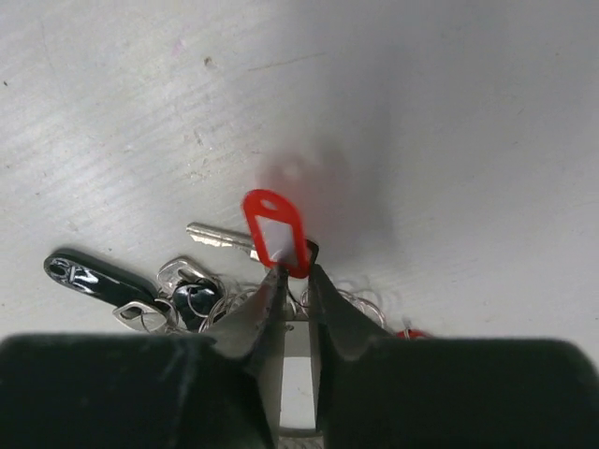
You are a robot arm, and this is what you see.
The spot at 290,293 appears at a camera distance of 6.3 inches.
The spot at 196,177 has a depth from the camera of 5.3 inches.
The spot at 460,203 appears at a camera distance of 5.4 inches.
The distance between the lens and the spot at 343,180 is 5.2 inches.
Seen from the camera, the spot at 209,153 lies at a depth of 5.1 inches.
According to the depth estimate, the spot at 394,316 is 6.8 inches from the camera.
